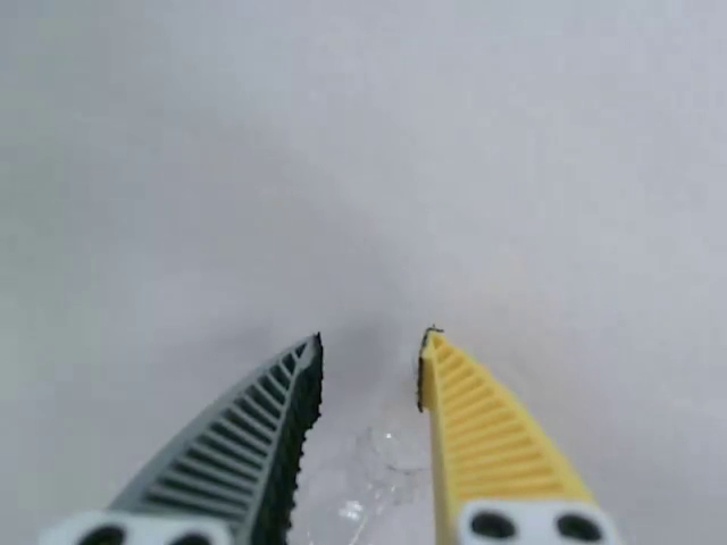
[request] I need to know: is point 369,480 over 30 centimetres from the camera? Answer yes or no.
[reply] no
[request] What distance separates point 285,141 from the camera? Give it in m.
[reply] That's 0.128 metres.
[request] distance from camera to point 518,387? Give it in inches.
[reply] That's 5.5 inches.
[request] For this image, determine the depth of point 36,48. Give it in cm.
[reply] Estimated at 13.0 centimetres.
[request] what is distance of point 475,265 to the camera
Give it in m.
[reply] Its depth is about 0.130 metres.
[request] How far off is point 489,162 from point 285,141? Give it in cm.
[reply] Roughly 5.0 centimetres in a straight line.
